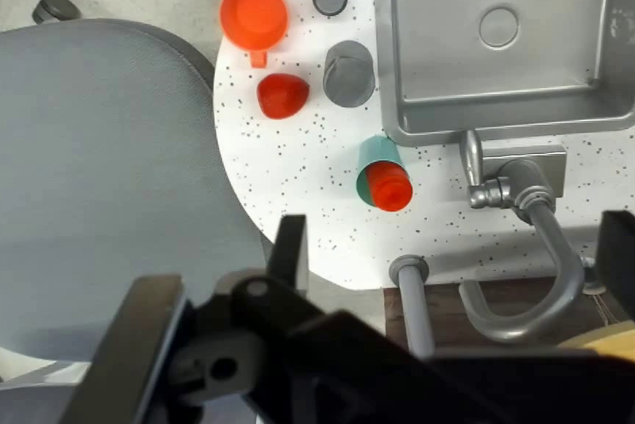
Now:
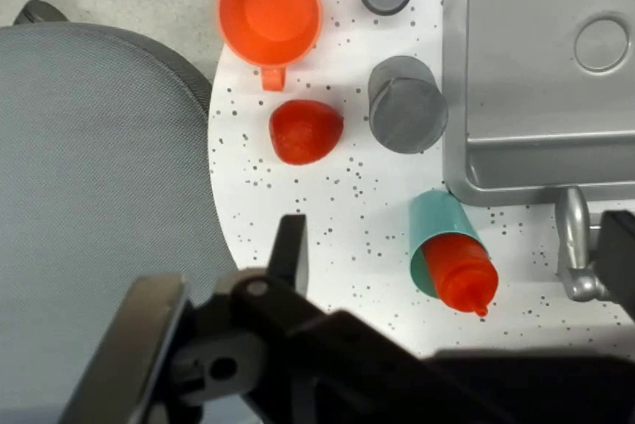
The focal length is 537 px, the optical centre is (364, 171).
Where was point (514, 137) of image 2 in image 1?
[439, 97]
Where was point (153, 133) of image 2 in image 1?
[169, 103]
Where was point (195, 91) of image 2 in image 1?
[200, 70]
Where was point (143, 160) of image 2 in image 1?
[162, 123]
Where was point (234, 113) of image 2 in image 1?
[231, 84]
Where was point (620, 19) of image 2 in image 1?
[510, 8]
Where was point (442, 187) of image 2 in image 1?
[382, 133]
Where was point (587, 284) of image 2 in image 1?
[480, 196]
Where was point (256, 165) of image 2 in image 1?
[248, 121]
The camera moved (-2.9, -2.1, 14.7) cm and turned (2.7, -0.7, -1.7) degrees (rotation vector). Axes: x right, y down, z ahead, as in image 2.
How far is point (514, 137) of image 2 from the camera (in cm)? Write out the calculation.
Match in image 1: (439, 97)
Lens distortion: small
Corrected for the turn = (439, 97) rotated by (-2.7, 0.7, 1.7) degrees = (447, 125)
Disparity in x = 447 - 514 = -67 px
Pixels from centre = 447 - 364 = 83 px
Depth = (focal length · move right - pixels from centre · move ahead) / disparity = (537 · (-2.9) - 83 · 14.7) / (-67) = (-1557.3 - 1220.1) / (-67) = -2777.4 / (-67) = 41.5 cm
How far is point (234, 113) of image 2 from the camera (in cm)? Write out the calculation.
Match in image 1: (231, 84)
Lens distortion: small
Corrected for the turn = (231, 84) rotated by (-2.7, 0.7, 1.7) degrees = (241, 106)
Disparity in x = 241 - 234 = 7 px, too small to triangulate
Estimated depth ≈ 35.9 cm
